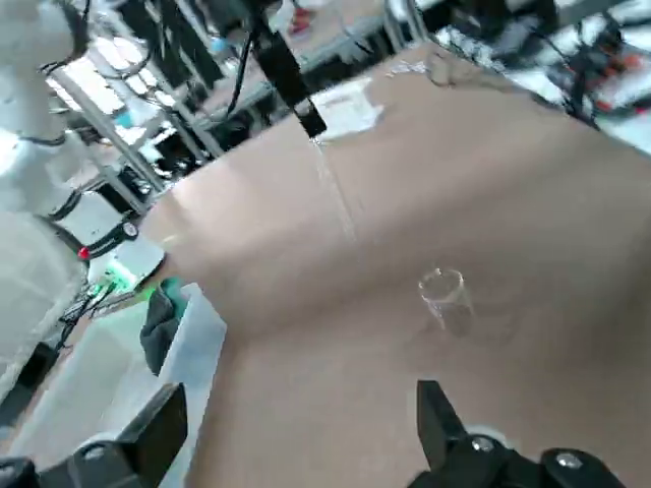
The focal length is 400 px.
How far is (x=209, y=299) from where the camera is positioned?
2.537 ft

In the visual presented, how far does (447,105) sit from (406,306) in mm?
576

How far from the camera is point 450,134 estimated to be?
2.559ft

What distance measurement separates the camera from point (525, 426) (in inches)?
13.41

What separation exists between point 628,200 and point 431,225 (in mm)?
243

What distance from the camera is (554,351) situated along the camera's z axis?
0.375 metres

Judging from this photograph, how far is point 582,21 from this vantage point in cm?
87.6

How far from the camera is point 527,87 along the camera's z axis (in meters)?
0.759

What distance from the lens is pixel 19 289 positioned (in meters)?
1.465

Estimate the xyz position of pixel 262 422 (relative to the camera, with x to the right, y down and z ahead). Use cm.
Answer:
(-7.9, 21.9, 48.5)

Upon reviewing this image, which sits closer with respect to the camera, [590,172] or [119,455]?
[119,455]

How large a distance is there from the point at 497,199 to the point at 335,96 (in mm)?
602

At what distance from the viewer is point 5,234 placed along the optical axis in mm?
1516

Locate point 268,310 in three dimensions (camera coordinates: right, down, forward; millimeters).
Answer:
(-97, 107, 650)

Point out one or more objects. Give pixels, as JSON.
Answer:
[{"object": "small glass", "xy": [447, 300]}]

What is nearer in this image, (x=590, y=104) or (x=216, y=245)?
(x=590, y=104)

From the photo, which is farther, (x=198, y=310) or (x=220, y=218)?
(x=220, y=218)

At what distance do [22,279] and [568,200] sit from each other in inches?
70.27
